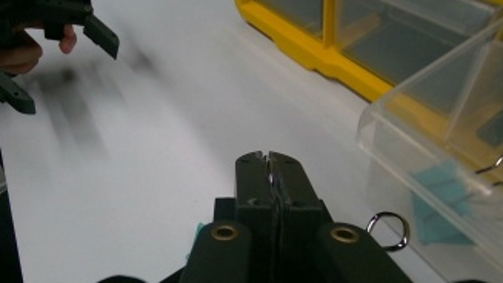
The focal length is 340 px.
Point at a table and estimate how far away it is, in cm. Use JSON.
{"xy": [176, 160], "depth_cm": 27.6}
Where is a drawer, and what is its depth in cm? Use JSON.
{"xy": [445, 123], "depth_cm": 19.4}
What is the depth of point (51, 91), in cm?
37.1
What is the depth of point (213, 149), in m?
0.276
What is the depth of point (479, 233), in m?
0.113
